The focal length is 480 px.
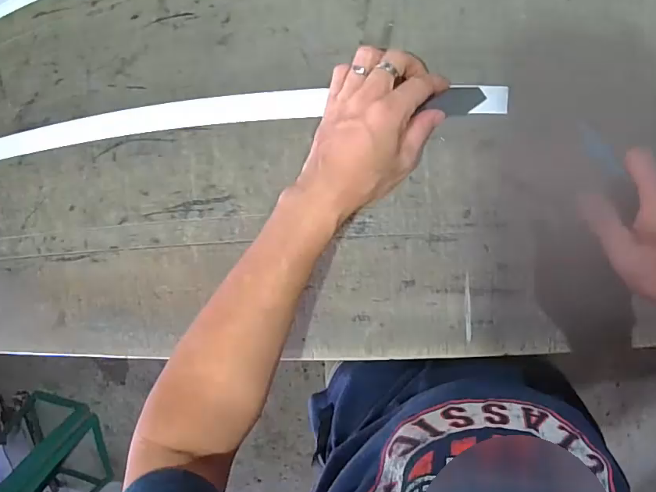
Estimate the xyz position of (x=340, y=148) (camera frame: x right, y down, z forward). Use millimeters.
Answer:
(8, -73, 359)

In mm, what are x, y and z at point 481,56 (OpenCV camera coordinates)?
(130, -173, 394)

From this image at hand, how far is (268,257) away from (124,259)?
8.46 inches

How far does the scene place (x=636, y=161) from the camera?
0.970 ft

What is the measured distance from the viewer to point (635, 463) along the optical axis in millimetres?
1297

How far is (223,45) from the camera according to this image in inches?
16.76

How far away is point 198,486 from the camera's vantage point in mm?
291

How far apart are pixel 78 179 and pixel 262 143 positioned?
216 mm

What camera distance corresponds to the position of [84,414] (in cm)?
151.3

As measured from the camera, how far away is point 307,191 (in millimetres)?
370

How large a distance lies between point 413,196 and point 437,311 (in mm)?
110

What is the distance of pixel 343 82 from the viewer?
37.6cm

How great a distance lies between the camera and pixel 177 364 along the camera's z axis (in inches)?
12.89

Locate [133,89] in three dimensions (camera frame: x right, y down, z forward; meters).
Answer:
(-0.206, -0.159, 0.447)

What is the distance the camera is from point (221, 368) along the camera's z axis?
331 mm
